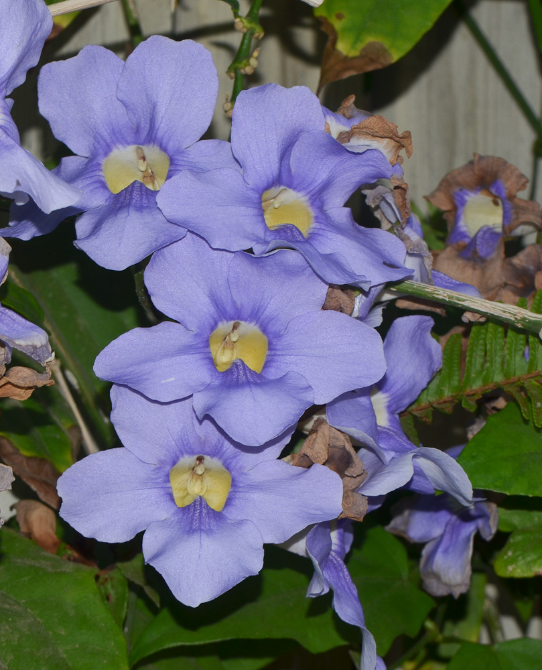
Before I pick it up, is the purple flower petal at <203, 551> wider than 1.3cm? Yes
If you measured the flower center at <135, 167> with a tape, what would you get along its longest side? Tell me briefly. Probably 1.7cm.
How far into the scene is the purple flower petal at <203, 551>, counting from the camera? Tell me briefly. Around 25.6cm.
